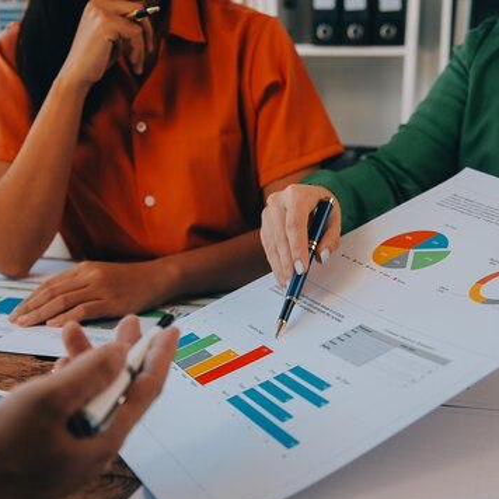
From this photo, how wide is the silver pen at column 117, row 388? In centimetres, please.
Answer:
About 1.1 centimetres.
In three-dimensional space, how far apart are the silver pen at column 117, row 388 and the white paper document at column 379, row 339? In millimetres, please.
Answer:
240 millimetres or so.
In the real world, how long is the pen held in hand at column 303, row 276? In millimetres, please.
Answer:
around 139 millimetres
